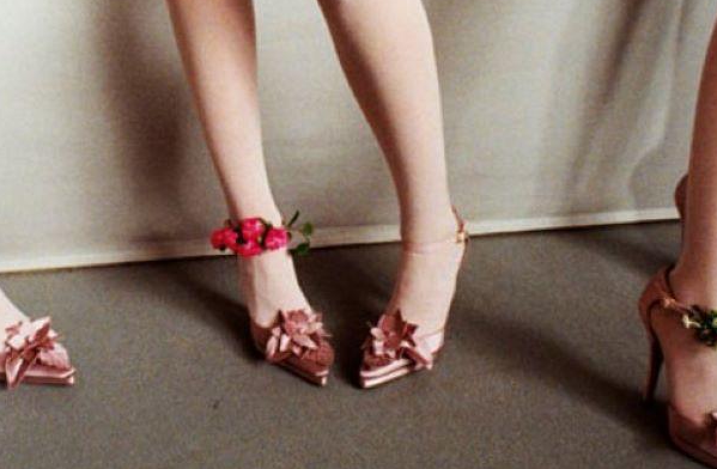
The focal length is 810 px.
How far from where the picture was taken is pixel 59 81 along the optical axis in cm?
109

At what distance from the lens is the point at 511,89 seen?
1244 mm

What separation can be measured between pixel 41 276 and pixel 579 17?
34.9 inches

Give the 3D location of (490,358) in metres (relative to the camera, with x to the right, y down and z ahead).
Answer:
(0.16, 0.15, 1.07)

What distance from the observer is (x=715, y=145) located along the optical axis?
2.73ft

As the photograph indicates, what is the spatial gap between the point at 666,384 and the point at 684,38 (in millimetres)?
522

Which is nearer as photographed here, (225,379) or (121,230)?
(225,379)

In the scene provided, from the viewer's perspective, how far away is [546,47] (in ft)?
4.01

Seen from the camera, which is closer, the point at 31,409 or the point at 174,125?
the point at 31,409

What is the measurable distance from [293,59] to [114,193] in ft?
1.10

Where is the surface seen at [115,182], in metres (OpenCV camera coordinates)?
(-0.36, -0.08, 1.18)

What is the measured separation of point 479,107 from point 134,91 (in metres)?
0.51

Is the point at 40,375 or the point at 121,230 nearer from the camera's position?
the point at 40,375

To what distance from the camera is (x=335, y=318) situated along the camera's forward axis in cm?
113

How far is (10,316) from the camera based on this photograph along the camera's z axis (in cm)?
99

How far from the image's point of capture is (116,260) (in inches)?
48.6

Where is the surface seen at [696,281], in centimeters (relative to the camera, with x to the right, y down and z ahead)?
(34, 4, 89)

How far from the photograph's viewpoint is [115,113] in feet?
3.70

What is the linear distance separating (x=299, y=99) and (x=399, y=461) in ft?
1.71

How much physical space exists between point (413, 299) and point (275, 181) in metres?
0.32

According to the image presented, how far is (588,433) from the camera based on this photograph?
97cm
